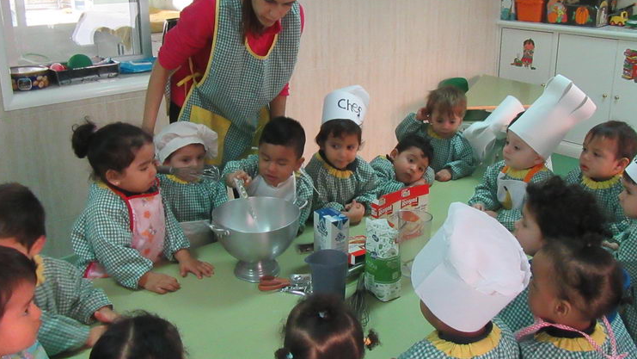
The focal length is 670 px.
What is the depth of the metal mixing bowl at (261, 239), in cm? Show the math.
Opposite edges: (211, 226), (299, 226)
Physical size ≈ 21.7 cm
Size in pixels = 299 - 211 = 88 px
Distance = focal length * physical size / size in pixels = 670 * 21.7 / 88 = 165.2 cm
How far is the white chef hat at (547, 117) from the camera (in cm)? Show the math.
Opposite edges: (580, 88), (529, 147)
Physical size ≈ 24.0 cm
Size in pixels = sqrt((580 - 529)^2 + (147 - 88)^2) = 78 px
Distance = focal length * physical size / size in pixels = 670 * 24.0 / 78 = 206.2 cm
